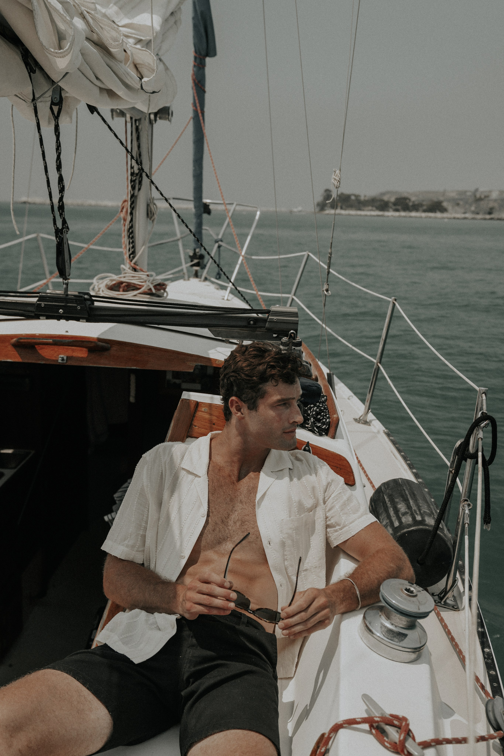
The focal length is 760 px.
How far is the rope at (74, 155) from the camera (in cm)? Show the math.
Opposite edges: (77, 109), (68, 189)
Real span ≈ 31.1 cm
Span in the image = sqrt((77 - 68)^2 + (189 - 109)^2) = 81 px
Depth = focal length * real span / span in the image = 760 * 31.1 / 81 = 291.8 cm
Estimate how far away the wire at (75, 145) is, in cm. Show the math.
Opposite edges: (77, 108), (67, 190)
Real span ≈ 31.7 cm
Span in the image = sqrt((77 - 67)^2 + (190 - 108)^2) = 83 px
Depth = focal length * real span / span in the image = 760 * 31.7 / 83 = 290.3 cm
